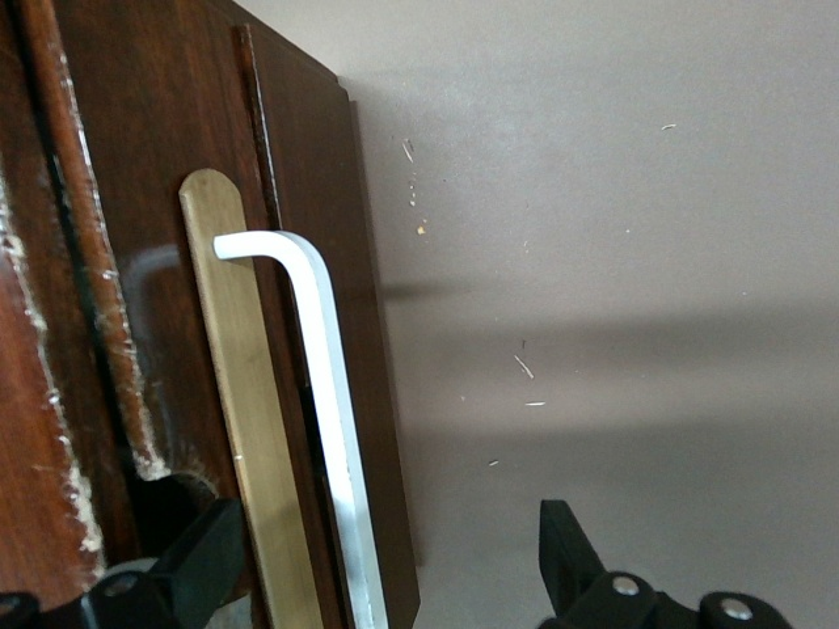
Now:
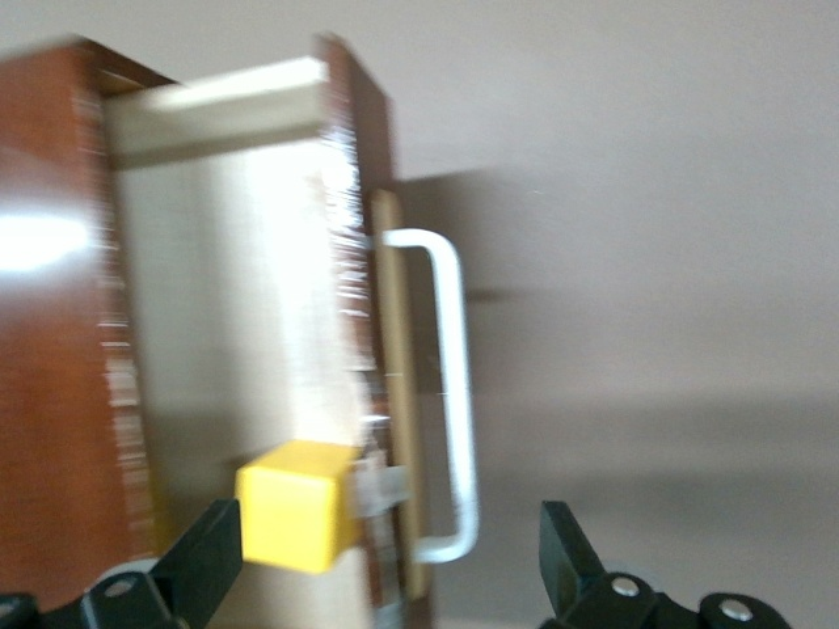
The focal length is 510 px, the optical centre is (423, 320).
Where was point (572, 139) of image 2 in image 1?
[720, 41]
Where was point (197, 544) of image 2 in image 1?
on the gripper
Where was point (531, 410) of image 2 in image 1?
[648, 423]
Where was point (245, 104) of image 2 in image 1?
out of view
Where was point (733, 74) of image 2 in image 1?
out of view
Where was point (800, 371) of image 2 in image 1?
out of view
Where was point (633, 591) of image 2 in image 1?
on the gripper
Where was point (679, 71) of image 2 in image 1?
out of view
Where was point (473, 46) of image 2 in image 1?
out of view
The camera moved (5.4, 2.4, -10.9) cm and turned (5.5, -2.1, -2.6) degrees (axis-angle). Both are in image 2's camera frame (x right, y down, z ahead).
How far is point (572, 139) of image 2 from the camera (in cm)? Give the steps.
Same point in image 1: (720, 41)
Lens distortion: small
Without the rotation = (720, 41) rotated by (-5.5, 2.1, 2.6) degrees = (742, 110)
Shift in x = 742 - 572 = 170 px
Pixels from centre = 742 - 423 = 319 px
Depth = (focal length * move right - pixels from centre * move ahead) / shift = (510 * 5.4 - 319 * (-10.9)) / 170 = (2754 - (-3477.1)) / 170 = 6231.1 / 170 = 36.7 cm
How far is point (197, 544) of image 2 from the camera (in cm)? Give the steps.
Same point in image 1: it moves with the camera, so can't triangulate
Depth by eye: about 12.4 cm
